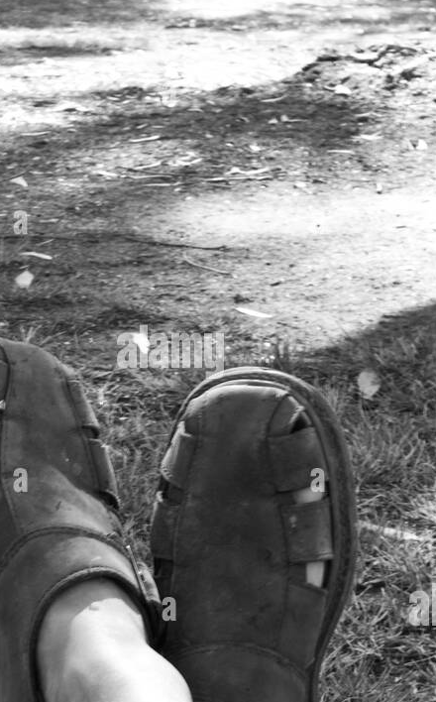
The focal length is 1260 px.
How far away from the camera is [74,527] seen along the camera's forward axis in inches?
83.5

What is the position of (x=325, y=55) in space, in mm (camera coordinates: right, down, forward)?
(480, -1324, 5729)

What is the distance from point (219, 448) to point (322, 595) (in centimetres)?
34

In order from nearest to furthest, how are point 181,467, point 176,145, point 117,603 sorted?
point 117,603
point 181,467
point 176,145

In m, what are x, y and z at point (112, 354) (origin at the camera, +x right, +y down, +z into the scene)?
(-0.27, 0.01, 3.21)

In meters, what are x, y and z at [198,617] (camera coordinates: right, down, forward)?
(-0.03, 0.44, 2.08)

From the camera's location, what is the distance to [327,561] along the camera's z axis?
2155mm

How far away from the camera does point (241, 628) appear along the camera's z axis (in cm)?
203

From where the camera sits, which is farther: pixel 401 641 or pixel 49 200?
pixel 49 200

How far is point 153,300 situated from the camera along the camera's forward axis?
351cm

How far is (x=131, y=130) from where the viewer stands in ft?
16.1

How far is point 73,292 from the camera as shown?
3.53 metres

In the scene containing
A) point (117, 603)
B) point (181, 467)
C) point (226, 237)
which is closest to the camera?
point (117, 603)

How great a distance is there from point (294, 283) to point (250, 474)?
1.48 m

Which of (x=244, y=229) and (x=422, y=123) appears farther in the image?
(x=422, y=123)

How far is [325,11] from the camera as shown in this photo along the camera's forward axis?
26.0ft

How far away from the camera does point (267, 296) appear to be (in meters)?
3.57

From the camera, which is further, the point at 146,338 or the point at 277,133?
the point at 277,133

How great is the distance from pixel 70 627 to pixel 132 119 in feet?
11.4

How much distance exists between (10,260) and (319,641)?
1.95 meters

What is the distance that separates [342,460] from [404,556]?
30 centimetres

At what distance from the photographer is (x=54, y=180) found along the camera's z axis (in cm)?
438

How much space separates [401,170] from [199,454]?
2.49m
